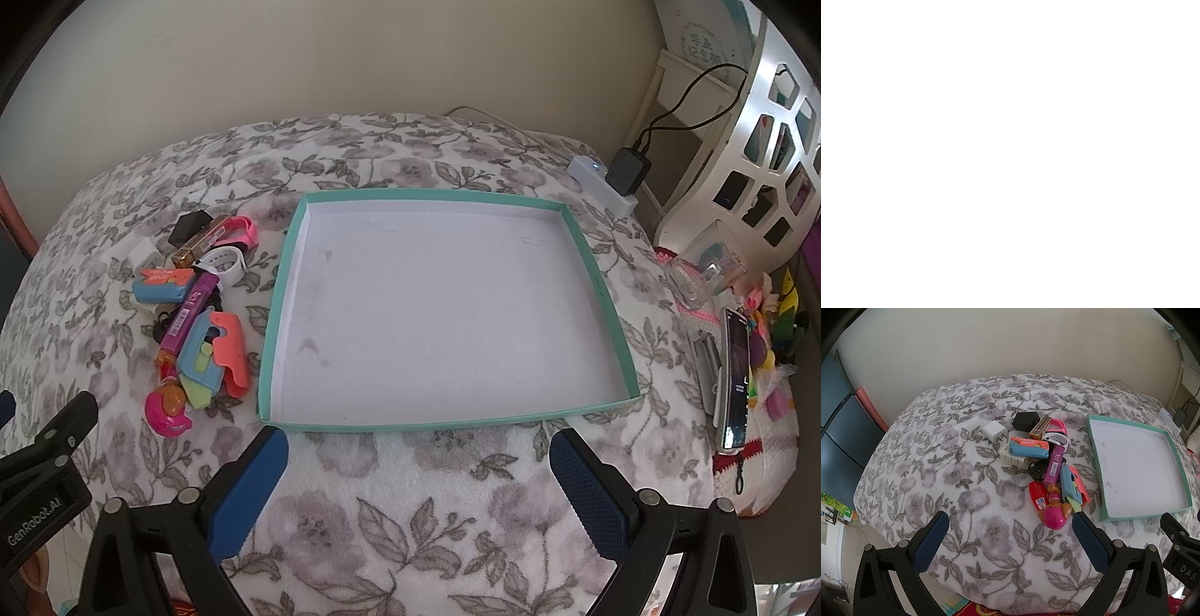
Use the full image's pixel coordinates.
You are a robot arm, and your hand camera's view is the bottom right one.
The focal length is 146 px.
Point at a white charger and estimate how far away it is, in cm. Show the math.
Position in the image: (994, 431)
Edge pixels: (990, 441), (1002, 425)
Apparent size = √((1002 − 990)² + (441 − 425)²) = 20 px
Actual size ≈ 4.4 cm
Distance from the camera = focal length × actual size ÷ apparent size = 146 × 4.4 ÷ 20 = 32.1 cm
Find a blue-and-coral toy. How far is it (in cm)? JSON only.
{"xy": [1073, 489], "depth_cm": 19.4}
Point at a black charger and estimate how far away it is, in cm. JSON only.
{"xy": [1026, 421], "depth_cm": 29.6}
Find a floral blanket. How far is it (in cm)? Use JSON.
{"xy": [963, 474], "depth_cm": 28.9}
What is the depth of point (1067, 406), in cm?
34.8
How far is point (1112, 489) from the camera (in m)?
0.22
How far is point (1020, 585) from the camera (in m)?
0.17
